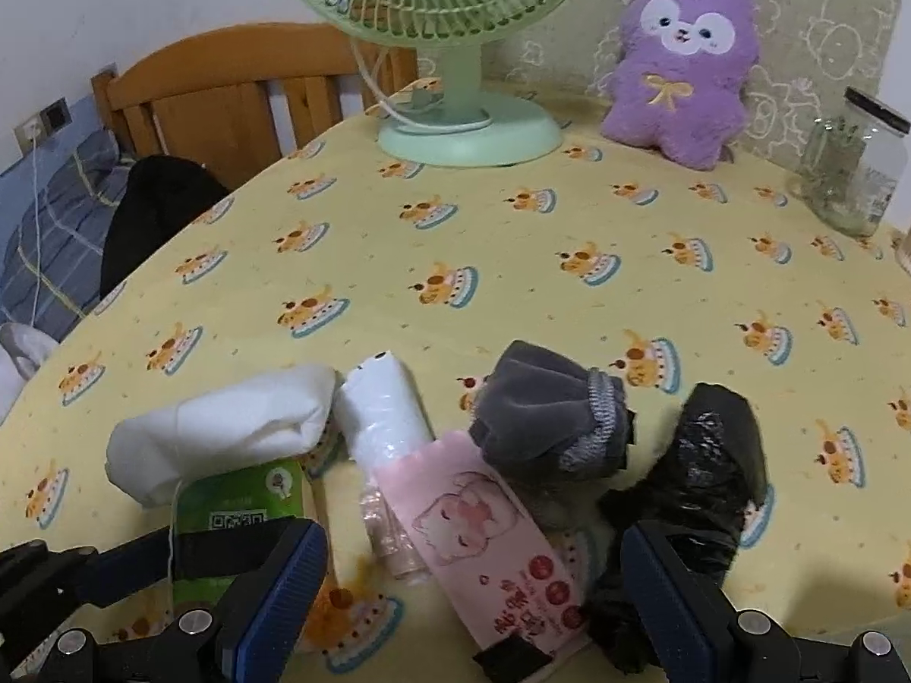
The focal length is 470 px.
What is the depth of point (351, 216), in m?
0.301
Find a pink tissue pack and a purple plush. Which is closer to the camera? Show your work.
Pink tissue pack: pixel (478, 540), depth: about 15.3 cm
Purple plush: pixel (689, 40), depth: about 28.7 cm
Compare the depths: 15.3 < 28.7
Answer: pink tissue pack
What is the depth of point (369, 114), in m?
0.429
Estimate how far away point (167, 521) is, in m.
0.169
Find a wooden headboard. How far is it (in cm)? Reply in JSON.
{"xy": [196, 99], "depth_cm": 64.1}
